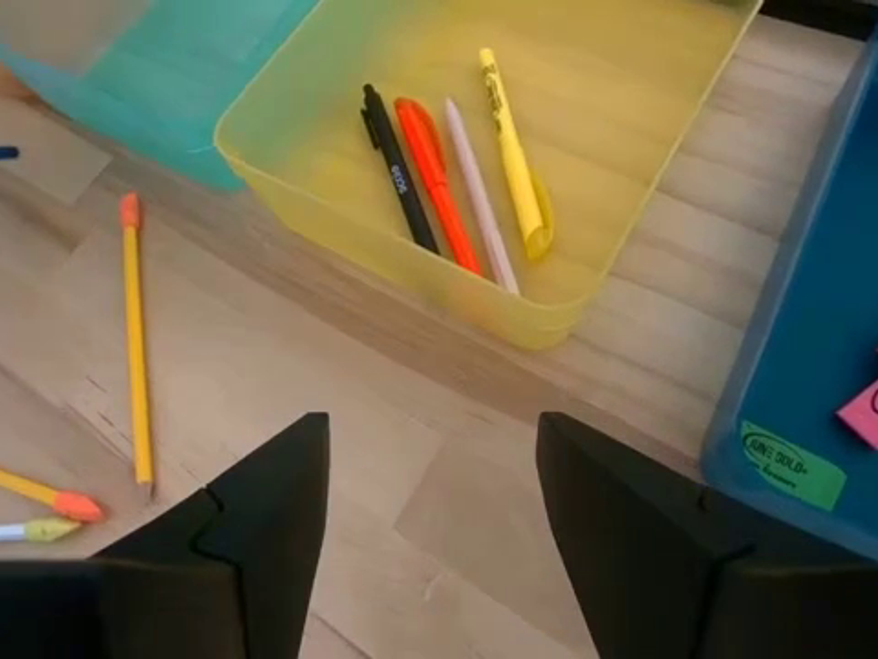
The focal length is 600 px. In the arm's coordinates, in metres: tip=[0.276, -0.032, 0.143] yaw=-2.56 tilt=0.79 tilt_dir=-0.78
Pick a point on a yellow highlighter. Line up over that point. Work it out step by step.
Yellow highlighter: pixel (527, 191)
Spot straight below the gripper: (492, 520)
Gap right in the picture ≈ 0.029 m
Gap up in the picture ≈ 0.158 m
Picture right, in the arm's axes = (cos(yaw), sin(yaw)) = (cos(-2.56), sin(-2.56)) = (-0.836, -0.549)
Picture up, in the arm's axes = (-sin(yaw), cos(yaw)) = (0.549, -0.836)
Move = gap right × picture right + gap up × picture up = 0.029 × (-0.836, -0.549) + 0.158 × (0.549, -0.836) = (0.062, -0.148) m
Goal = tip + move = (0.276, -0.032) + (0.062, -0.148) = (0.338, -0.180) m
Length of the move = √(0.062² + (-0.148)²) = 0.160 m
Lined up before moving (within 0.02 m)? 0.160 ≥ 0.02, so no
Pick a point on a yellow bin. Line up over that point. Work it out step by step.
Yellow bin: pixel (613, 63)
Spot straight below the gripper: (492, 520)
Gap right in the picture ≈ 0.084 m
Gap up in the picture ≈ 0.246 m
Picture right, in the arm's axes = (cos(yaw), sin(yaw)) = (cos(-2.56), sin(-2.56)) = (-0.836, -0.549)
Picture up, in the arm's axes = (-sin(yaw), cos(yaw)) = (0.549, -0.836)
Move = gap right × picture right + gap up × picture up = 0.084 × (-0.836, -0.549) + 0.246 × (0.549, -0.836) = (0.065, -0.252) m
Goal = tip + move = (0.276, -0.032) + (0.065, -0.252) = (0.341, -0.284) m
Length of the move = √(0.065² + (-0.252)²) = 0.260 m
Lined up before moving (within 0.02 m)? 0.260 ≥ 0.02, so no
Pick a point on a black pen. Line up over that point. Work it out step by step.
Black pen: pixel (381, 130)
Spot straight below the gripper: (492, 520)
Gap right in the picture ≈ -0.047 m
Gap up in the picture ≈ 0.208 m
Picture right, in the arm's axes = (cos(yaw), sin(yaw)) = (cos(-2.56), sin(-2.56)) = (-0.836, -0.549)
Picture up, in the arm's axes = (-sin(yaw), cos(yaw)) = (0.549, -0.836)
Move = gap right × picture right + gap up × picture up = -0.047 × (-0.836, -0.549) + 0.208 × (0.549, -0.836) = (0.153, -0.148) m
Goal = tip + move = (0.276, -0.032) + (0.153, -0.148) = (0.429, -0.180) m
Length of the move = √(0.153² + (-0.148)²) = 0.213 m
Lined up before moving (within 0.02 m)? 0.213 ≥ 0.02, so no
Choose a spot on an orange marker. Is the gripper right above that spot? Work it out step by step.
Orange marker: pixel (417, 125)
Spot straight below the gripper: (492, 520)
Gap right in the picture ≈ -0.026 m
Gap up in the picture ≈ 0.208 m
Picture right, in the arm's axes = (cos(yaw), sin(yaw)) = (cos(-2.56), sin(-2.56)) = (-0.836, -0.549)
Picture up, in the arm's axes = (-sin(yaw), cos(yaw)) = (0.549, -0.836)
Move = gap right × picture right + gap up × picture up = -0.026 × (-0.836, -0.549) + 0.208 × (0.549, -0.836) = (0.136, -0.160) m
Goal = tip + move = (0.276, -0.032) + (0.136, -0.160) = (0.412, -0.192) m
Length of the move = √(0.136² + (-0.160)²) = 0.210 m
Lined up (within 0.02 m)? 0.210 ≥ 0.02, so no
